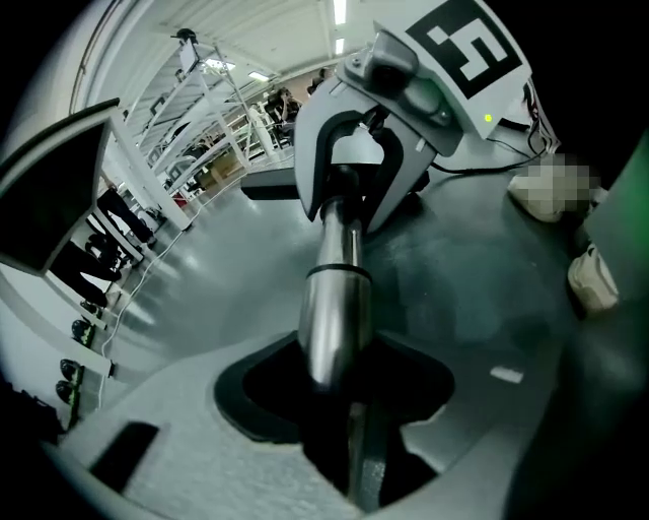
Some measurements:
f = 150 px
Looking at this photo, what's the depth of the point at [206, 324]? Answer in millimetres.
Looks like 189 millimetres.

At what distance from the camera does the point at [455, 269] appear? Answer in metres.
I'd estimate 0.139 metres.

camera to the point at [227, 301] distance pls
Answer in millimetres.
208 millimetres.

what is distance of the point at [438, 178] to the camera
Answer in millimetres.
Roughly 255 millimetres.

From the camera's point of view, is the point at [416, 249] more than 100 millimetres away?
Yes

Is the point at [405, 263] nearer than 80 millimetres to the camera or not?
No

